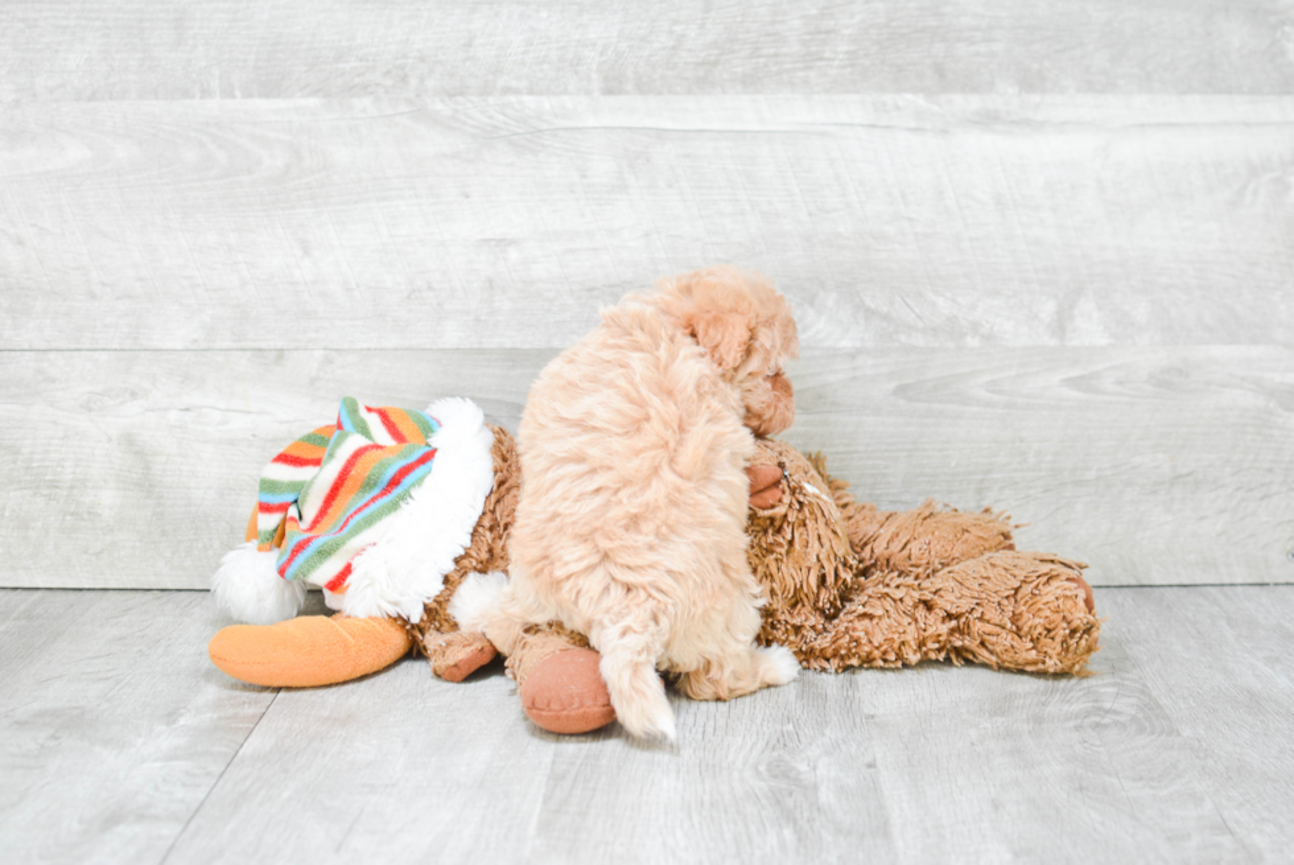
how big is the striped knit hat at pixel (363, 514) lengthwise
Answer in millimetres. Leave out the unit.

170

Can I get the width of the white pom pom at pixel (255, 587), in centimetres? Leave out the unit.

4.1

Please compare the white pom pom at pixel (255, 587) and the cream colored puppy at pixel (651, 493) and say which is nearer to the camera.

cream colored puppy

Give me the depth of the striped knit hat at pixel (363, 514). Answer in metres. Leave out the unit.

0.711

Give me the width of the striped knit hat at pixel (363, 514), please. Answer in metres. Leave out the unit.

0.113

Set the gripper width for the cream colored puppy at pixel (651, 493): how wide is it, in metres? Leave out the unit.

0.107

